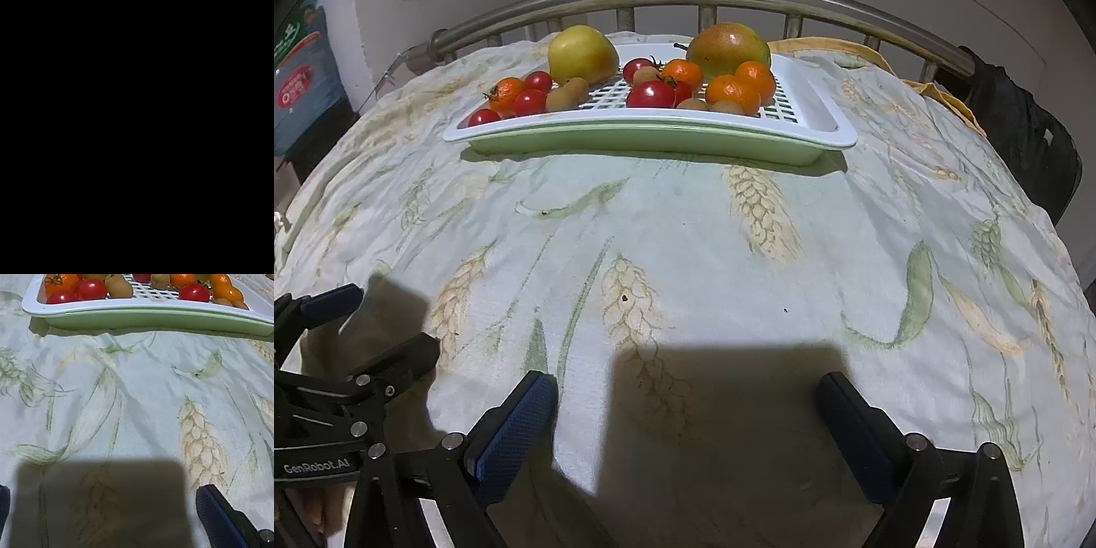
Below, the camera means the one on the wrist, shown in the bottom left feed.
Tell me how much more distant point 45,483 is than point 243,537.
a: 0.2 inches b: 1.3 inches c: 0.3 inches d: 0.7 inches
b
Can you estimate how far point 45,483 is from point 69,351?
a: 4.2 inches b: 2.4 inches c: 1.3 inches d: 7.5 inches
a
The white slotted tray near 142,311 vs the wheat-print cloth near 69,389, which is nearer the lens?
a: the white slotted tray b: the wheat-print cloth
b
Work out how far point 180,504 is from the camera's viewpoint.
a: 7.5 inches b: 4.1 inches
b
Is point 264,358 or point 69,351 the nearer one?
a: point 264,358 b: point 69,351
b
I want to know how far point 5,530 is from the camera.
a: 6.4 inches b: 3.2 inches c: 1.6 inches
b
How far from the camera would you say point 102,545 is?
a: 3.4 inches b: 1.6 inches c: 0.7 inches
a
